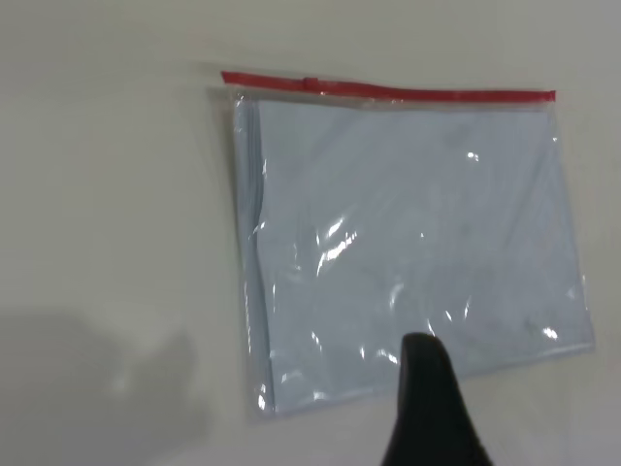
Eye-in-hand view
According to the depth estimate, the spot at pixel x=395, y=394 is 0.449 meters from the camera.
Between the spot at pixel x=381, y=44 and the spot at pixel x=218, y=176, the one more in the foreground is the spot at pixel x=218, y=176.
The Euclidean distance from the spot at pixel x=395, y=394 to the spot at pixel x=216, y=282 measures 0.160 meters.
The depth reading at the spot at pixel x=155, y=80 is 0.414 meters.
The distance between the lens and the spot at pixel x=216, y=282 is 0.406 meters.
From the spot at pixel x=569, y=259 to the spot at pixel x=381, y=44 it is 0.252 meters.
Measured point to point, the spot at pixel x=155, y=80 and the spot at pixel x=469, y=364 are 0.320 meters apart.
